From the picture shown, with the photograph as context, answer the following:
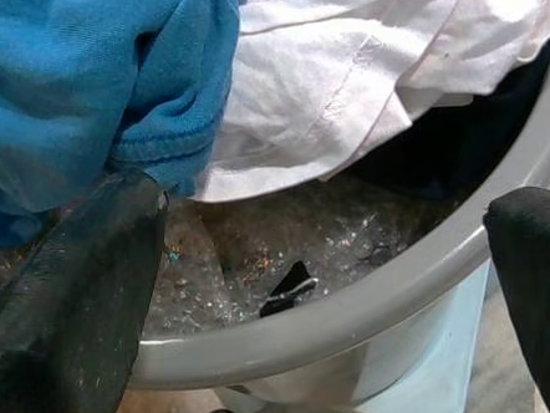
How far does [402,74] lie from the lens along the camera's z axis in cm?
16.0

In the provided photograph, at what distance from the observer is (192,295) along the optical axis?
0.195m

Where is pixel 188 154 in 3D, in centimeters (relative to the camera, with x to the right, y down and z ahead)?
(-2.4, -1.5, 14.1)

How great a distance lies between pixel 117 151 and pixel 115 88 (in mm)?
19

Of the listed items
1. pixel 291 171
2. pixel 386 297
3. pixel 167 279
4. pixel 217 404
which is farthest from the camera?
pixel 217 404

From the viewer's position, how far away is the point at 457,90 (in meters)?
0.167

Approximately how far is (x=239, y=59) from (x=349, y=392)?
0.300m

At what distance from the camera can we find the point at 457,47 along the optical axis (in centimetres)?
15.6

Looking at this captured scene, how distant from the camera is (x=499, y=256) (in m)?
0.097

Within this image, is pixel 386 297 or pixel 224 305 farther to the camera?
pixel 224 305

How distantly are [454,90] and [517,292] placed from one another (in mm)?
96

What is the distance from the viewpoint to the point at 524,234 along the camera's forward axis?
0.085 meters

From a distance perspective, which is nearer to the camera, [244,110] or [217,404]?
[244,110]

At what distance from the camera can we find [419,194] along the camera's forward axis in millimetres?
212

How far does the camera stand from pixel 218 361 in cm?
14.2

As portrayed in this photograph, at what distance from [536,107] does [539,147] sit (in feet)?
0.055

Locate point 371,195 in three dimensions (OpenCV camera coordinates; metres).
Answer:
(0.045, -0.005, 0.229)

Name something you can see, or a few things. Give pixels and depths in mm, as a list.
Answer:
- round grey plastic basin [470,239]: 142 mm
